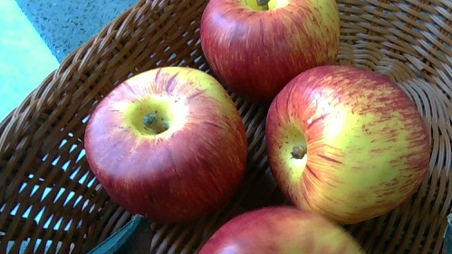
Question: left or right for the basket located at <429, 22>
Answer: right

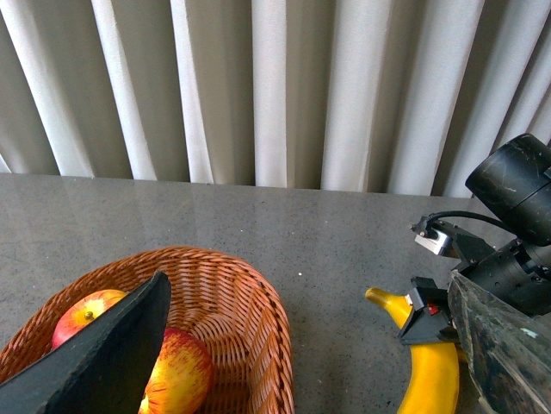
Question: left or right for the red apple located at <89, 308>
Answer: left

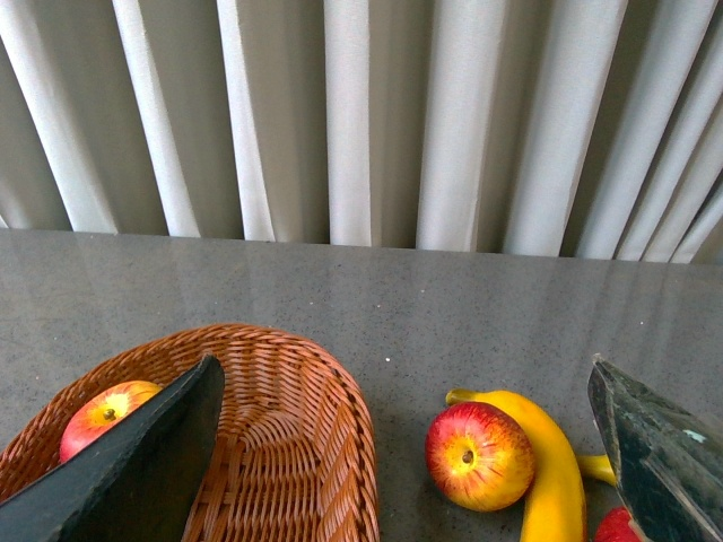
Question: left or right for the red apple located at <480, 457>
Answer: right

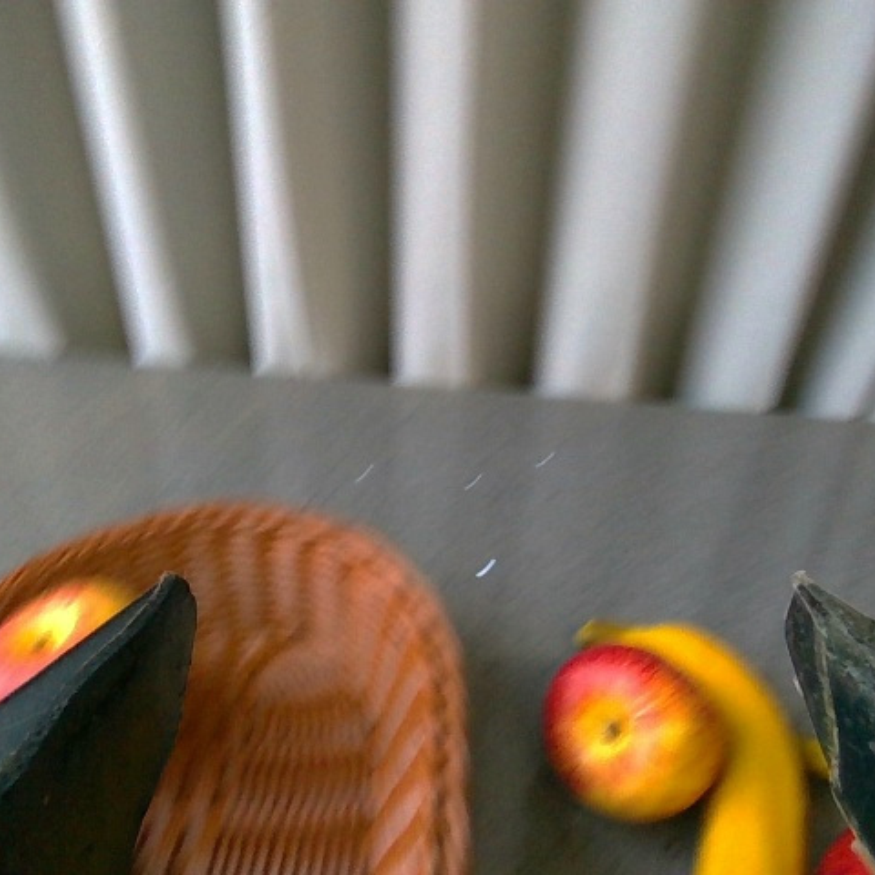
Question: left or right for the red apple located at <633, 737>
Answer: right

